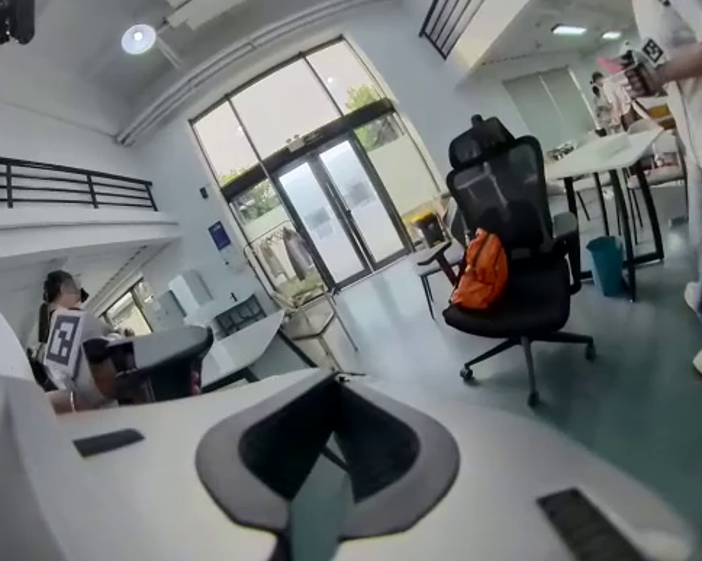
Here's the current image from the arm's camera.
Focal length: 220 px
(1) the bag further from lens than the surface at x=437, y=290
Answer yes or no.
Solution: no
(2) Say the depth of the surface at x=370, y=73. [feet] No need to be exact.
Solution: 10 feet
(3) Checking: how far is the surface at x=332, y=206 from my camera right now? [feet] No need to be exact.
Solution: 12 feet
